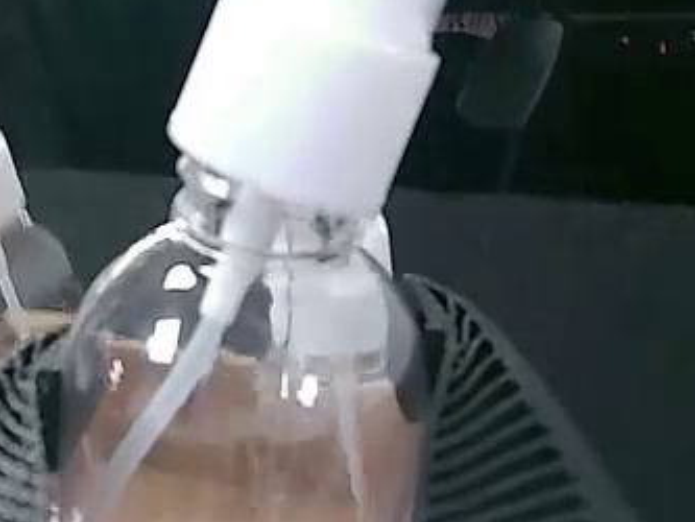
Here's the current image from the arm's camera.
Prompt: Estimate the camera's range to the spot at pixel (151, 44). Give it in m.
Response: 0.630 meters

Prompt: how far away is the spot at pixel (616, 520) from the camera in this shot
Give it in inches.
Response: 3.6 inches

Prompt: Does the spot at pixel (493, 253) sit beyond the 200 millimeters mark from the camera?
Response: yep

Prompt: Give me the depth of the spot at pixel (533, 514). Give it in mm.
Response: 93 millimeters

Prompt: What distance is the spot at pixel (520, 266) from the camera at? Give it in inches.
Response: 14.4 inches

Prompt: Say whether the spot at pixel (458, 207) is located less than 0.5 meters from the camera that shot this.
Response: yep

